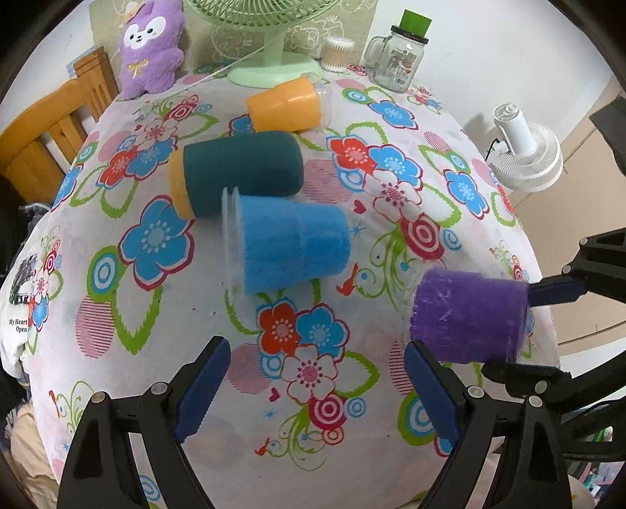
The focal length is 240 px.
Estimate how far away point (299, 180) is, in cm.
19.1
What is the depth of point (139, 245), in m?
0.179
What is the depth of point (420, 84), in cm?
41.2
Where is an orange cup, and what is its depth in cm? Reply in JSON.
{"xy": [296, 105], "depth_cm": 20.8}
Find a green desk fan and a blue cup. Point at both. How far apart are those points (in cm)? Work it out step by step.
Green desk fan: pixel (270, 67), depth ~ 29.3 cm
Blue cup: pixel (279, 242), depth ~ 13.4 cm
Offset across the image ~ 33.6 cm
Depth offset = 29.3 - 13.4 = 15.9 cm
Total distance = sqrt(offset across the image**2 + depth offset**2) = sqrt(33.6**2 + 15.9**2) = 37.2 cm
